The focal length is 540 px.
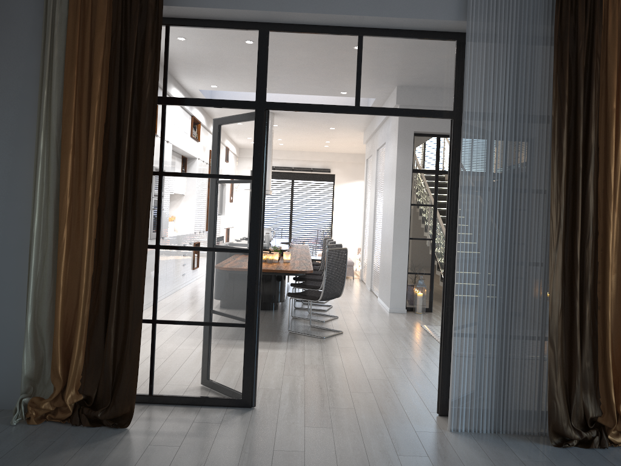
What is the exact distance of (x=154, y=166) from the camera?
12.3ft

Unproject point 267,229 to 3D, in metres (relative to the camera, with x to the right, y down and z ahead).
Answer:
(-0.74, 0.18, 9.25)

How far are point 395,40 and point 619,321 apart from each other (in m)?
2.39

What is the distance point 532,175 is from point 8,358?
12.0 feet

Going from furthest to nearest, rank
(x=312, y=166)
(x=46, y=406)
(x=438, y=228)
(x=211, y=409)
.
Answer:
(x=312, y=166), (x=438, y=228), (x=211, y=409), (x=46, y=406)

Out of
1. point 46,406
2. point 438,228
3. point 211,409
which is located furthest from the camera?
point 438,228

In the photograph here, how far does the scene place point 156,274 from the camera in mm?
3762

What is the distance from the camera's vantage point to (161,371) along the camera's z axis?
3769mm

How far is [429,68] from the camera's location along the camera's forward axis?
3784mm

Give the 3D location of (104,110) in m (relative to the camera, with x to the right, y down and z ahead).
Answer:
(-1.33, -0.70, 3.48)

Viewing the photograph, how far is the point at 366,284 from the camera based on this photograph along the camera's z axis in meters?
10.9

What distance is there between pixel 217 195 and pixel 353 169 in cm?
1278

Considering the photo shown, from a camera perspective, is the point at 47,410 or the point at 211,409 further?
the point at 211,409

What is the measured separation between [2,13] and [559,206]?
3819 millimetres

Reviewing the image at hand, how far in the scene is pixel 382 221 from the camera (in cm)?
905

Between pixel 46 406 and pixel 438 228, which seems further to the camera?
pixel 438 228

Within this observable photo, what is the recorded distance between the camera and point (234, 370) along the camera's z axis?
3776mm

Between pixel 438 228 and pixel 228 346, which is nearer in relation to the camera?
pixel 228 346

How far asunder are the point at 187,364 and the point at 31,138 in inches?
72.6

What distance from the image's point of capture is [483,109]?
3.55m

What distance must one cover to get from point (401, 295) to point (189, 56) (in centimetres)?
526

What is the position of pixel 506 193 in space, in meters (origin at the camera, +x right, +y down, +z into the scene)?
(1.28, -0.17, 3.52)

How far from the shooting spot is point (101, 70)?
3.46 metres
